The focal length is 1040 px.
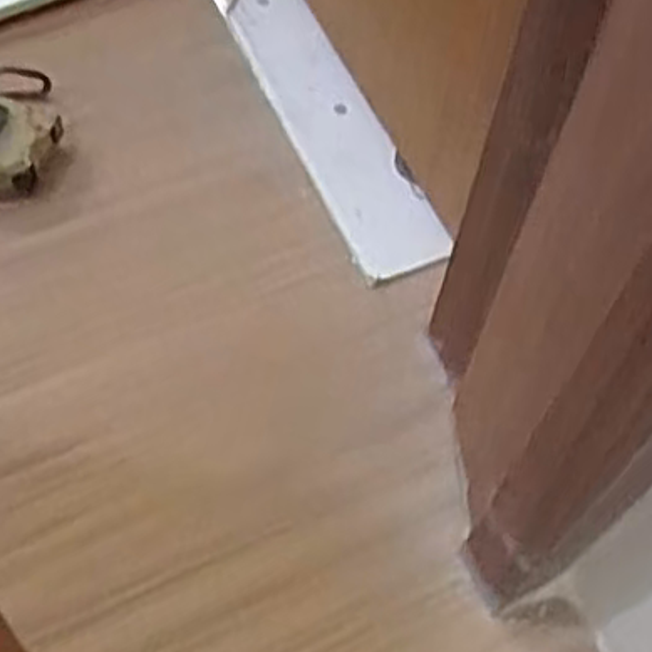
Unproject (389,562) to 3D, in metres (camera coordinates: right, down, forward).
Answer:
(0.033, 0.121, 0.539)

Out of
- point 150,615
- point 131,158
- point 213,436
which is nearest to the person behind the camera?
point 150,615

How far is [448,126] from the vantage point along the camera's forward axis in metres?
0.752

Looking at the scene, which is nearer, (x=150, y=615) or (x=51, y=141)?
(x=150, y=615)

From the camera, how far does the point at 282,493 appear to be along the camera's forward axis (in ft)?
1.833

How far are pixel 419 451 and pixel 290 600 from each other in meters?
0.104

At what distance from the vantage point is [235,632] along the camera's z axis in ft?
1.706

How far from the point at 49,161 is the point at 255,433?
212mm

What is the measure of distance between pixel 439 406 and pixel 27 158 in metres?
0.282

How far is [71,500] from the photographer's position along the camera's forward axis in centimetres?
54.5

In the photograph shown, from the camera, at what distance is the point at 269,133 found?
660mm

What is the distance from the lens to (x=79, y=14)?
0.686m

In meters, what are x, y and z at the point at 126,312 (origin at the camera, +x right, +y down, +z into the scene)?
(-0.116, -0.008, 0.603)

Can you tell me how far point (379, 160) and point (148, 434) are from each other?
0.725 ft

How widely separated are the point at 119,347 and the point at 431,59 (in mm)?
291

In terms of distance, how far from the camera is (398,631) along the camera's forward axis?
0.523 m

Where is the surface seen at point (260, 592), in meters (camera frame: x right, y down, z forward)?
(-0.033, 0.133, 0.529)

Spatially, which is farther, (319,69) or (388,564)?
(319,69)

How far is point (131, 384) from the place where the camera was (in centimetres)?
58.5

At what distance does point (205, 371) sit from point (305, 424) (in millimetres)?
67

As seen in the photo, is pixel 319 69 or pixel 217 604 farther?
pixel 319 69

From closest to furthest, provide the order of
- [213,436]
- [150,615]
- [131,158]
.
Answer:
1. [150,615]
2. [213,436]
3. [131,158]

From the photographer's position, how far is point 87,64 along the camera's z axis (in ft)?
2.176
